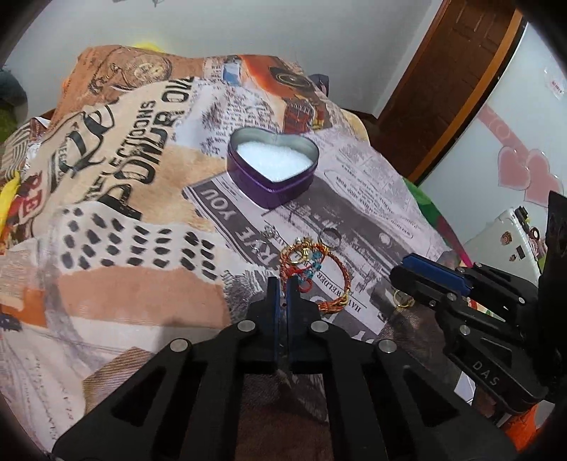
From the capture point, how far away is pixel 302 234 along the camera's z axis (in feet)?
0.628

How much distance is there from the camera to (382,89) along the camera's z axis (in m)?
1.640

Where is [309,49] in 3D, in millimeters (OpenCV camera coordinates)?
(178, -1232, 1113)

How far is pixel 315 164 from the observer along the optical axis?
0.714 ft

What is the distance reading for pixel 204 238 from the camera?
160mm

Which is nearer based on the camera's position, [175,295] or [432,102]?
[175,295]

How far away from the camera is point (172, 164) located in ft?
0.616

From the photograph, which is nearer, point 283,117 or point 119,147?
point 119,147

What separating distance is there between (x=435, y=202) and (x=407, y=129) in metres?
0.961

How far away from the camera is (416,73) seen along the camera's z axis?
1.280 metres

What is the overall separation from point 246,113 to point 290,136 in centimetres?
8.9

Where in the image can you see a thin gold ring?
(402, 299)

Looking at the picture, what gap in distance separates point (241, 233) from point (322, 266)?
0.236 ft

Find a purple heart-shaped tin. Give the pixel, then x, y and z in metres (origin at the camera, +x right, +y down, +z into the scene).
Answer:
(272, 193), at (-0.010, -0.032, 0.193)

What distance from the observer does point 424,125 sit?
4.641 ft

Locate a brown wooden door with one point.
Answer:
[454,81]

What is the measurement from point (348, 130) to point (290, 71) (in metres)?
0.367

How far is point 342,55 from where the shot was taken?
121.6cm

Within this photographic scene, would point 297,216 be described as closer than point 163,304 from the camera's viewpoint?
No

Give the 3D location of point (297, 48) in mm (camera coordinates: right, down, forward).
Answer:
(90, -1205, 1084)
